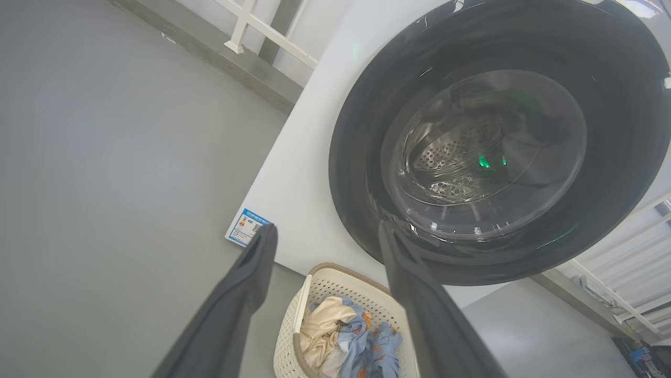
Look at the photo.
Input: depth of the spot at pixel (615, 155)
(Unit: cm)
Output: Somewhere near 33.5 cm.
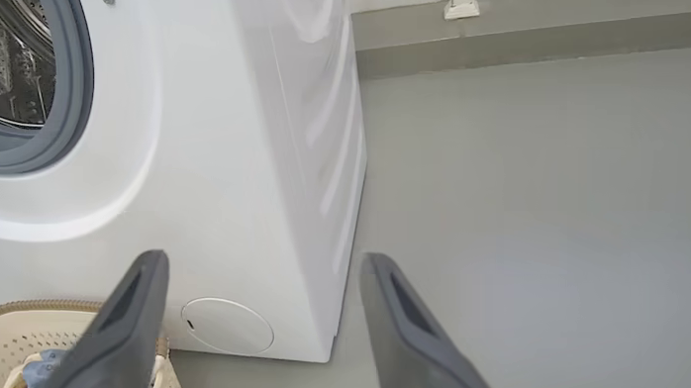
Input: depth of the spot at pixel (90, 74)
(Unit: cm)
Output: Somewhere near 34.9 cm.
